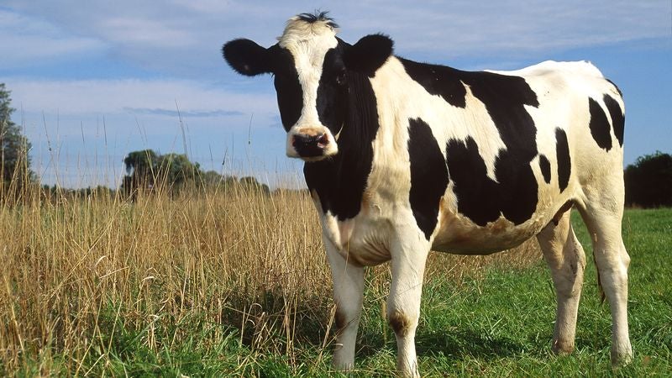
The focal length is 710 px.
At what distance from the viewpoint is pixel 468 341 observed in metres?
6.44

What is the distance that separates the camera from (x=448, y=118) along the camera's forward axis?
17.8 feet

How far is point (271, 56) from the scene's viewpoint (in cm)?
517

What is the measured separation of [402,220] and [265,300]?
1884mm

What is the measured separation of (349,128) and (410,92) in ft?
2.06

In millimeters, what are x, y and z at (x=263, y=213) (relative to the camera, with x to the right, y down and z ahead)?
(-813, 277, 7945)

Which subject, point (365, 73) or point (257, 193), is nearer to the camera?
point (365, 73)

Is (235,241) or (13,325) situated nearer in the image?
(13,325)

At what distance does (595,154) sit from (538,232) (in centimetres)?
89

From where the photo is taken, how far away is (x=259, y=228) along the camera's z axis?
295 inches

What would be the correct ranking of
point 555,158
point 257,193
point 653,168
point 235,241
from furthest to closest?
1. point 653,168
2. point 257,193
3. point 235,241
4. point 555,158

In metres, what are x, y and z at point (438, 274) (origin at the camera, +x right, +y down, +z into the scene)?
(1.35, 1.12, 9.35)

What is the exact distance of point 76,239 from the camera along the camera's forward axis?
6.84m

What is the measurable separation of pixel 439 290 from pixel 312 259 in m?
2.23

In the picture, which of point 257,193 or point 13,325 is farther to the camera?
point 257,193

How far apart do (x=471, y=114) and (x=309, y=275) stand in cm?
237

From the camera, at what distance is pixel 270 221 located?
8.35m

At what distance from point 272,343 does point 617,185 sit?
3.43 m

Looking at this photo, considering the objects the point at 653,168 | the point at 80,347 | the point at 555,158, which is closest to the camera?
the point at 80,347

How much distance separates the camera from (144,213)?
7246 millimetres

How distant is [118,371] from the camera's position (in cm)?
438

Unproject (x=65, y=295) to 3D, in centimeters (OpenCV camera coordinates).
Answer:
(-201, 79, 529)

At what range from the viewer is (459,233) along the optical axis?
218 inches
